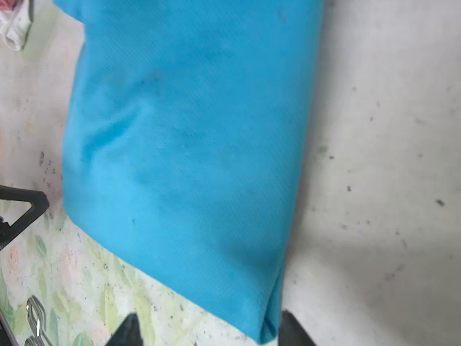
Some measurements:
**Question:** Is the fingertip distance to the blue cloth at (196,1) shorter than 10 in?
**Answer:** Yep.

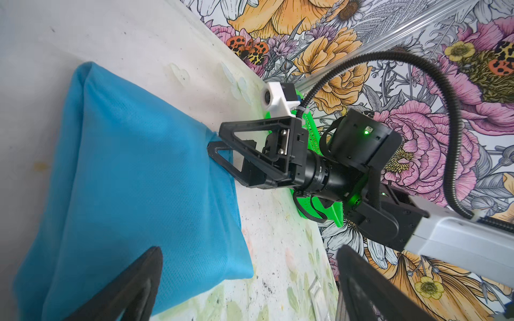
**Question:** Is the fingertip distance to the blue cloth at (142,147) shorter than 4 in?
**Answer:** Nope.

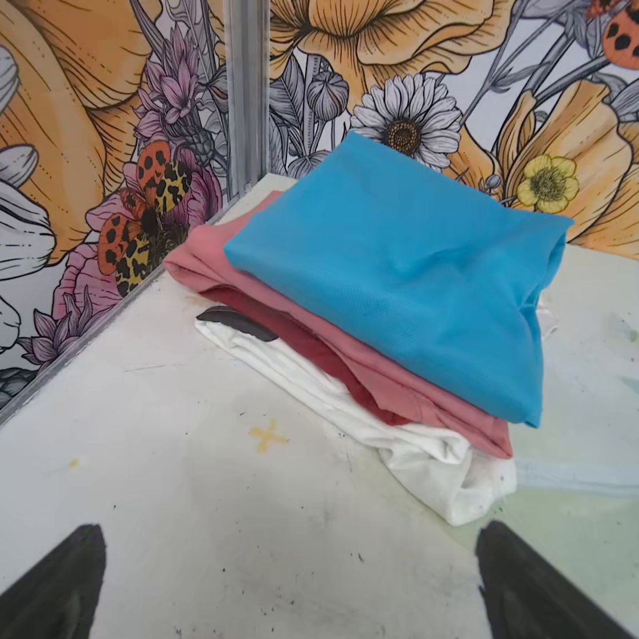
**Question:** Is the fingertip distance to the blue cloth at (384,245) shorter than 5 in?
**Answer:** Nope.

